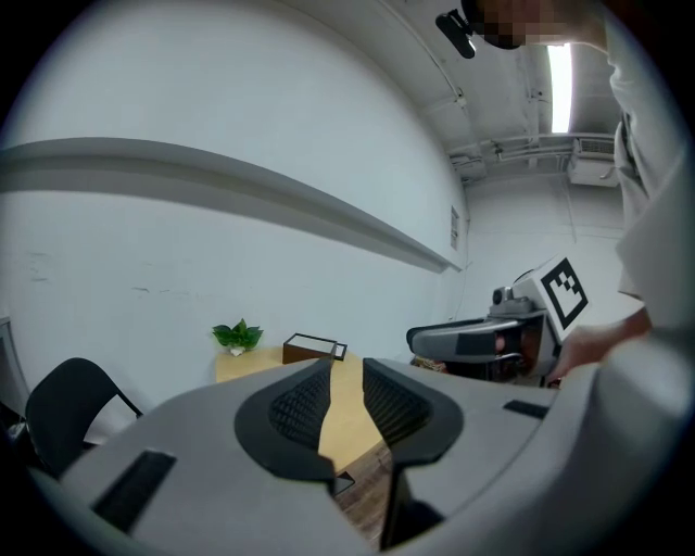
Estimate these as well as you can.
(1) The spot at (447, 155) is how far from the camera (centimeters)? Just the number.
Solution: 188.1
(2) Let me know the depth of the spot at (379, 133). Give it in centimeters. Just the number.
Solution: 91.3
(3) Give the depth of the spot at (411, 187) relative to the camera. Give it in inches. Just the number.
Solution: 46.4
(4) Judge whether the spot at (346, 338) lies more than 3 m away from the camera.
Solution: no
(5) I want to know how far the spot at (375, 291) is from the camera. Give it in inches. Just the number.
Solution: 47.4
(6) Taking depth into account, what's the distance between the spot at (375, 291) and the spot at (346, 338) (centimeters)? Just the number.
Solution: 39.6
